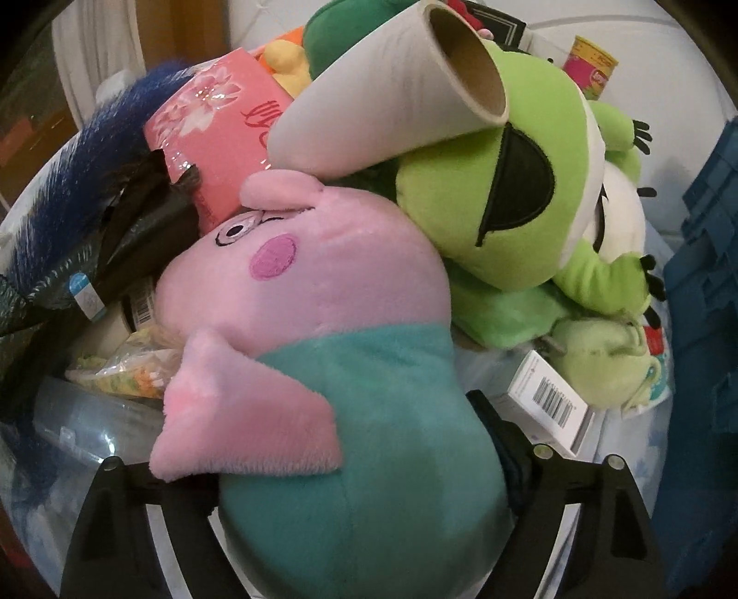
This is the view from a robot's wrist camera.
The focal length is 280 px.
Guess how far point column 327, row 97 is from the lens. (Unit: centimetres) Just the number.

8.3

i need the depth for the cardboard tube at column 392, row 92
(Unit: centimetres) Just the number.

6.9

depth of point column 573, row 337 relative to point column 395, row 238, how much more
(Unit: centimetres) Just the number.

2.7

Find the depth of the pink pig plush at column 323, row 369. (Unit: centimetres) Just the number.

6.8

